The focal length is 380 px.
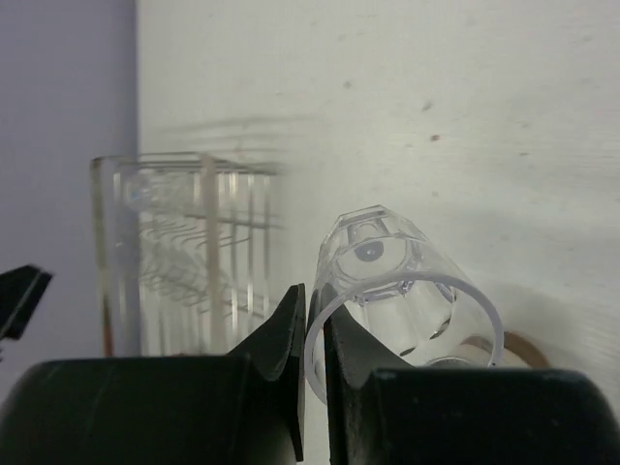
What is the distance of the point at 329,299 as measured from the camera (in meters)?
0.13

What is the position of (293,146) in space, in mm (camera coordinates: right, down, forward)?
(-28, -103, 430)

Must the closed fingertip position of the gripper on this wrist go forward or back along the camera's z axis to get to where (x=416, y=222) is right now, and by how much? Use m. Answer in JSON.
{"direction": "forward", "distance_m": 0.188}

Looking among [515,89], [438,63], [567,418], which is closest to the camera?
[567,418]

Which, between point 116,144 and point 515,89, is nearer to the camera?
point 515,89

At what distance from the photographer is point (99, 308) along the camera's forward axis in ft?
2.39

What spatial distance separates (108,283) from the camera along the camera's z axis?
1.910ft

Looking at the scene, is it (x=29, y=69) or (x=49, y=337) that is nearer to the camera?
(x=29, y=69)

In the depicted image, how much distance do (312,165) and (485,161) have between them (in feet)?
0.60

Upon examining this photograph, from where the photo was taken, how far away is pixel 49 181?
0.63 m

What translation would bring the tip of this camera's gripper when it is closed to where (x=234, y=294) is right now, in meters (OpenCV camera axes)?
(-0.115, 0.060, 0.386)

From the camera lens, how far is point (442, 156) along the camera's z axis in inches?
12.42

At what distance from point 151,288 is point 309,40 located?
0.53m

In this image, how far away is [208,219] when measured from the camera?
0.36 metres

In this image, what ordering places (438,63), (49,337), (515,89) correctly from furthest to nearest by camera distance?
1. (49,337)
2. (438,63)
3. (515,89)

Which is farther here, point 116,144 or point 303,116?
point 116,144

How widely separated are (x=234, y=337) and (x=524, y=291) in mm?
394

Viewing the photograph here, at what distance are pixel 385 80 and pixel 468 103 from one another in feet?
0.27

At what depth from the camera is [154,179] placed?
0.66 meters

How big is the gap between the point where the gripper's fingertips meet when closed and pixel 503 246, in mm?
201

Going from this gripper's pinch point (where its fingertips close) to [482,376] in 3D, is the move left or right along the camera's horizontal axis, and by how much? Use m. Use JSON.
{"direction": "right", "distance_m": 0.016}

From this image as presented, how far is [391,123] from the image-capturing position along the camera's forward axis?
0.34 m

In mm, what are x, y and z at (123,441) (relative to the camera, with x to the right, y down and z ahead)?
(-16, 16, 30)

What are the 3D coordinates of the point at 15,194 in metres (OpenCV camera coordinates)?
(-0.479, -0.070, 0.595)

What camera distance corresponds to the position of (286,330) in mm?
98

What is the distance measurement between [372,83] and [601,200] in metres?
0.21

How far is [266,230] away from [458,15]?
0.30 meters
